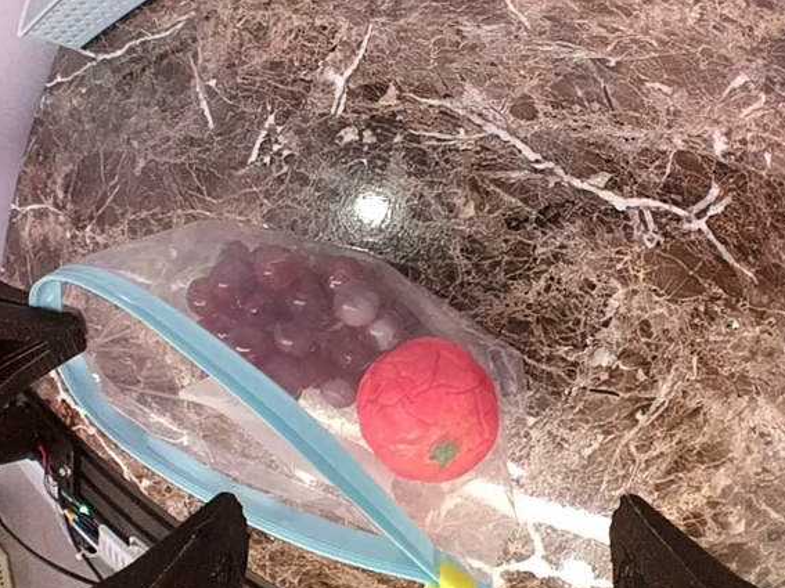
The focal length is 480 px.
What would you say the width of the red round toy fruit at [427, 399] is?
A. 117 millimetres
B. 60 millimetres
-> B
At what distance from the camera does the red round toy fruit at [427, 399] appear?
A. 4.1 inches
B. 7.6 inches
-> B
